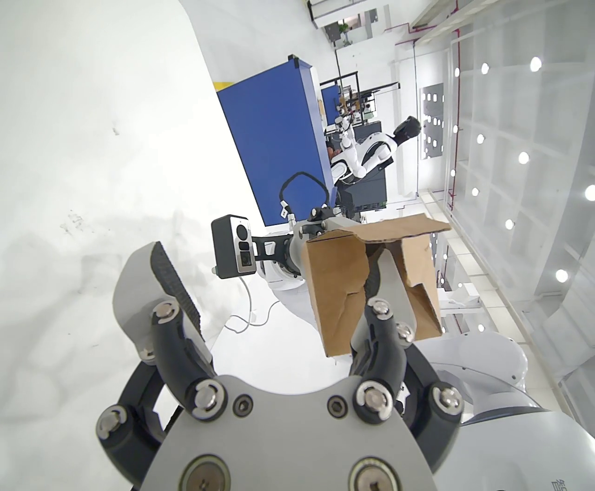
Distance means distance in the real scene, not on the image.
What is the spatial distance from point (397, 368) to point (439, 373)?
0.449m

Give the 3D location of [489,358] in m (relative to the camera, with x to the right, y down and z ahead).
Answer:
(0.340, 0.182, 0.356)

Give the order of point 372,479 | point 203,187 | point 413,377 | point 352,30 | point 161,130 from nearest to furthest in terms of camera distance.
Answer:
point 372,479 < point 413,377 < point 161,130 < point 203,187 < point 352,30

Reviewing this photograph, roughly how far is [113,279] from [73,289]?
42mm

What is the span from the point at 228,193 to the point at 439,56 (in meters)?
7.721

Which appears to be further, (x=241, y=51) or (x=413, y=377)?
(x=241, y=51)

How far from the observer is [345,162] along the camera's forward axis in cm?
222.6

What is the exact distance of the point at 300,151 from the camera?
2.992 ft

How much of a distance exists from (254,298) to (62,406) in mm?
407

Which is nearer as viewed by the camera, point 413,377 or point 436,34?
point 413,377

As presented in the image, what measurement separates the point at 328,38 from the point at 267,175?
728.9 centimetres

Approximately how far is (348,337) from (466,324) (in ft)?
23.896

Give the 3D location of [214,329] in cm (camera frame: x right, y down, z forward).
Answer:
(-14.2, 14.8, 41.9)

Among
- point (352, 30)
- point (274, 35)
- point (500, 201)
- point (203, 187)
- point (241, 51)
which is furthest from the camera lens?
point (352, 30)

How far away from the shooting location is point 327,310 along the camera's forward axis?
0.145 metres

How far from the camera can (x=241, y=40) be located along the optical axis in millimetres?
2155

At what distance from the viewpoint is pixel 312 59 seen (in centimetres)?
455.7

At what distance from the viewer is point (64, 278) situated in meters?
0.217

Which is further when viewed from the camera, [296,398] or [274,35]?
[274,35]

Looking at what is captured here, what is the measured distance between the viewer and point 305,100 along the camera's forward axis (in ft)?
2.651

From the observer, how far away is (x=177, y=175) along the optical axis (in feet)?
1.221

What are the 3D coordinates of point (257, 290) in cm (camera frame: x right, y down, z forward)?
(-8.7, 10.4, 59.7)

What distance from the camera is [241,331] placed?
0.544 meters
